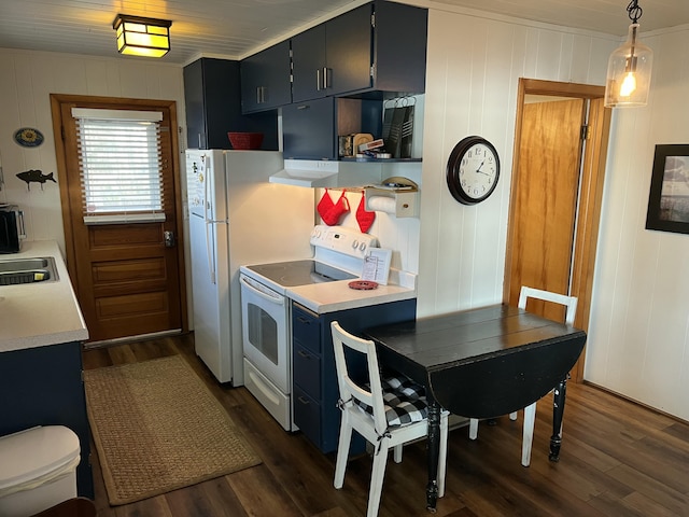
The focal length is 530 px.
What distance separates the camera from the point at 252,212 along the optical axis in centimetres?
353

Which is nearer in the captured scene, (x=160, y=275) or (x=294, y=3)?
(x=294, y=3)

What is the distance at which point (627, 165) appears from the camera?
3389 millimetres

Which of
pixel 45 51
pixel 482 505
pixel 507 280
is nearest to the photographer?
pixel 482 505

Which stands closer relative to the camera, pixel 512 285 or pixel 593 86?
pixel 593 86

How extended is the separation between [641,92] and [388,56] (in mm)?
1107

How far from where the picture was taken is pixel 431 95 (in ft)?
8.84

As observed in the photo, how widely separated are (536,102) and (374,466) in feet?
9.39

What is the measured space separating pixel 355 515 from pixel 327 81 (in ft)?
7.19

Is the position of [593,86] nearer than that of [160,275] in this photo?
Yes

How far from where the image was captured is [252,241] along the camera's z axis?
3.57 meters

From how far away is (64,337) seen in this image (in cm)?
208

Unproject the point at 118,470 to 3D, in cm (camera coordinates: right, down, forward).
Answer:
(-116, 109, 271)

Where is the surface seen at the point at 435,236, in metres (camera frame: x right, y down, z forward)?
(0.50, -0.12, 2.89)

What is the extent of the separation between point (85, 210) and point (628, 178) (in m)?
4.02

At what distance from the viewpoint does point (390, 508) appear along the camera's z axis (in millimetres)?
2414

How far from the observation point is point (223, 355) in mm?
3652

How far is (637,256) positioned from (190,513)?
119 inches

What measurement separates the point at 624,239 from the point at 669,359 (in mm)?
791

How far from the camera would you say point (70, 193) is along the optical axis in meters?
4.16

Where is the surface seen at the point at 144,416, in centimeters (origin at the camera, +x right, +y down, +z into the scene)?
(-124, 98, 326)

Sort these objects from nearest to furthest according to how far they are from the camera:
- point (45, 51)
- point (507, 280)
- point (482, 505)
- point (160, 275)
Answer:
point (482, 505)
point (507, 280)
point (45, 51)
point (160, 275)

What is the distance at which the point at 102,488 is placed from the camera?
2.57 metres
